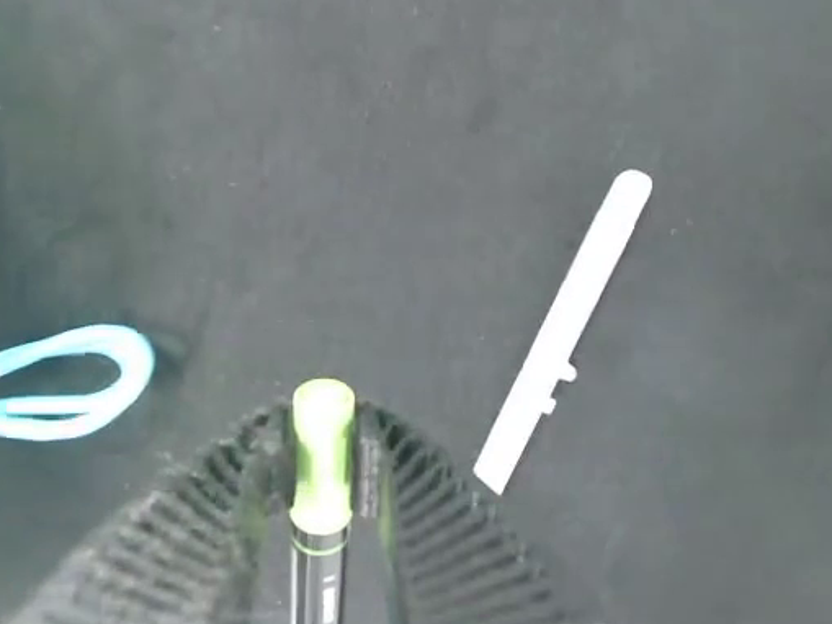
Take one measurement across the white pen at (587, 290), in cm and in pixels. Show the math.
Actual size ≈ 11.9 cm
Endpoints: (491, 489), (643, 174)
Size in the image = √((643 − 491)² + (489 − 174)²) = 350 px
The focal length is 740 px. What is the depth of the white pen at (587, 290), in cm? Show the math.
Distance from the camera = focal length × actual size ÷ size in the image = 740 × 11.9 ÷ 350 = 25.2 cm
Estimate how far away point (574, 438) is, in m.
0.261
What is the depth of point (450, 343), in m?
0.255
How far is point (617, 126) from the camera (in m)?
0.242
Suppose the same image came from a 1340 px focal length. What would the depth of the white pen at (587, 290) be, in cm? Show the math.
Distance from the camera = focal length × actual size ÷ size in the image = 1340 × 11.9 ÷ 350 = 45.6 cm
